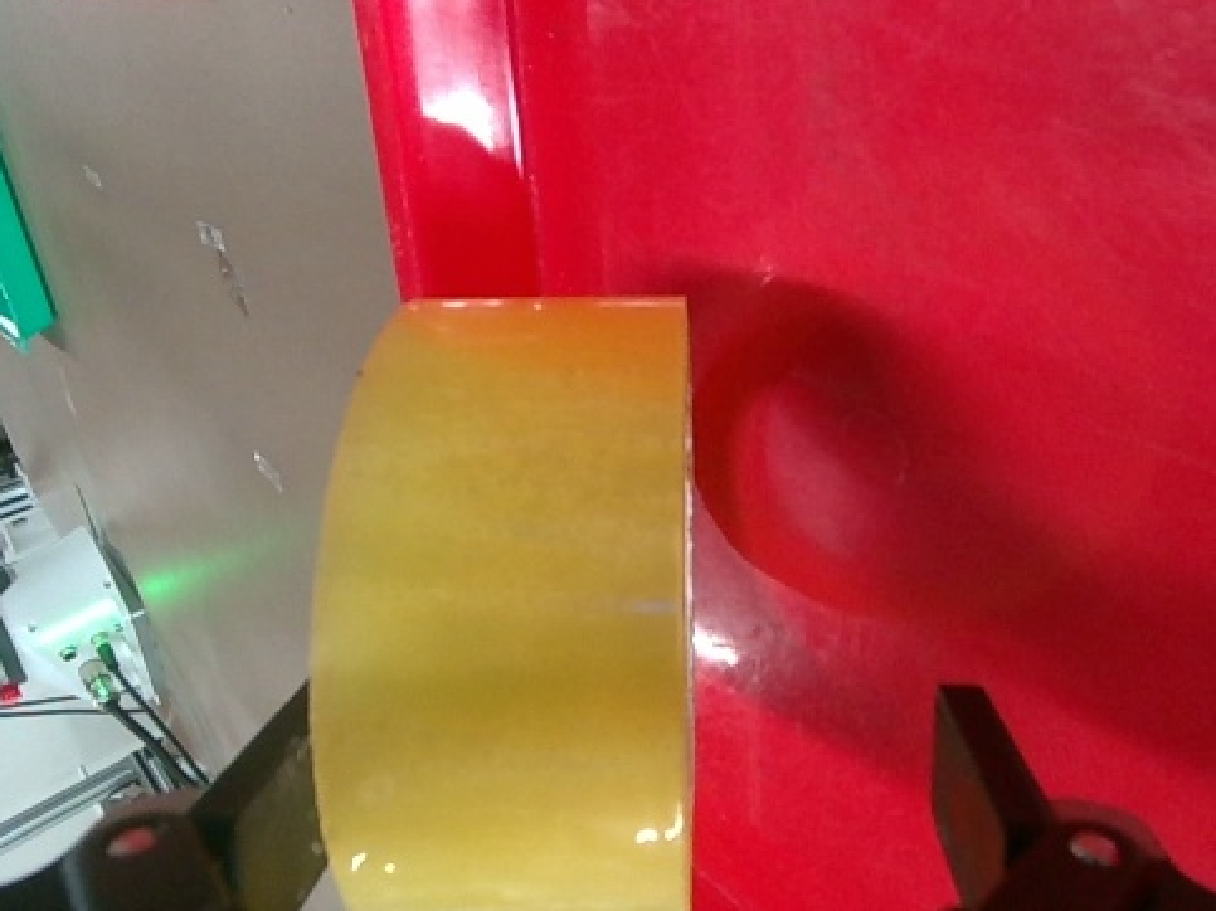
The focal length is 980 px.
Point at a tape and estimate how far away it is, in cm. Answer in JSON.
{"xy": [509, 610], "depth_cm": 12.0}
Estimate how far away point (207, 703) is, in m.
0.926
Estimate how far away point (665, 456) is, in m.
0.130
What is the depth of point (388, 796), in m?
0.118
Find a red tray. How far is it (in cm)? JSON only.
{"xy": [1046, 124], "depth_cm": 14.3}
